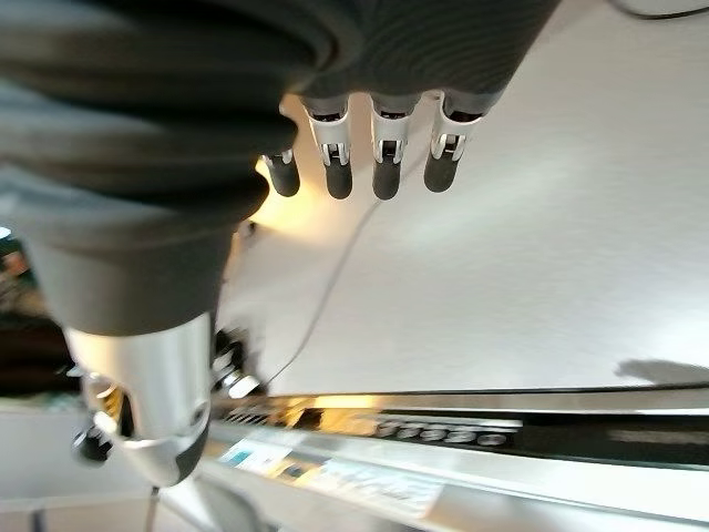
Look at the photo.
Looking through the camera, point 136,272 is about 7 centimeters away.
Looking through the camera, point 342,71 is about 7 centimeters away.
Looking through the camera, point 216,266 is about 8 centimeters away.
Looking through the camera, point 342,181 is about 18 centimeters away.
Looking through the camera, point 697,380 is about 23 centimeters away.
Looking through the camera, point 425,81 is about 7 centimeters away.
